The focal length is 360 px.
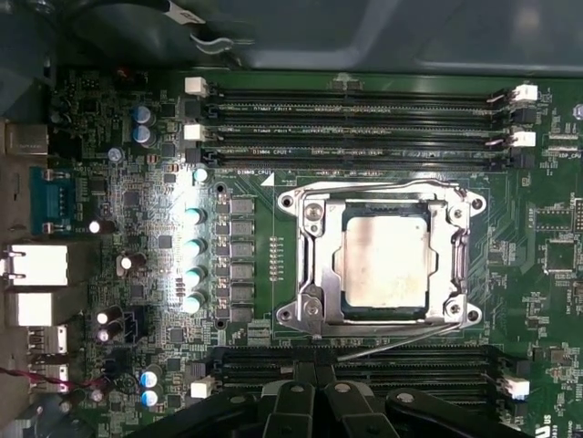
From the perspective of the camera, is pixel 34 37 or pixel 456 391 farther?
pixel 456 391

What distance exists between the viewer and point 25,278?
146 millimetres

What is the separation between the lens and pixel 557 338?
18.6 cm

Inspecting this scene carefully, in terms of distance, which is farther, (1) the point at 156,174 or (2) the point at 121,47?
(1) the point at 156,174

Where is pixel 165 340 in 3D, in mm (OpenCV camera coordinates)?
(-63, 59, 179)

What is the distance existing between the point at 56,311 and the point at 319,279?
4.56 inches

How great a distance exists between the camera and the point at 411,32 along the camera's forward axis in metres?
0.14

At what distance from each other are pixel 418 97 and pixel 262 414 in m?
0.15

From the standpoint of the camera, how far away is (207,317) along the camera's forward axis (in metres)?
0.18

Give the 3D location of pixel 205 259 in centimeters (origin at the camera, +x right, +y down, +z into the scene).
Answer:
(-4.2, 1.8, 17.8)

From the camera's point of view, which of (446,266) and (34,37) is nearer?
(34,37)

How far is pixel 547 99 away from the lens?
0.589ft

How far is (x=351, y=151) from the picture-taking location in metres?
0.18

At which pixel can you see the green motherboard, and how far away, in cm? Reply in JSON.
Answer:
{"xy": [256, 220], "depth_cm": 17.8}

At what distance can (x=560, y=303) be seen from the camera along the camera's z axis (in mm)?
185

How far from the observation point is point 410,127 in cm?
17.6

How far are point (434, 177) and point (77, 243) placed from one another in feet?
0.55

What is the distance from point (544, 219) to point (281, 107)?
145 millimetres
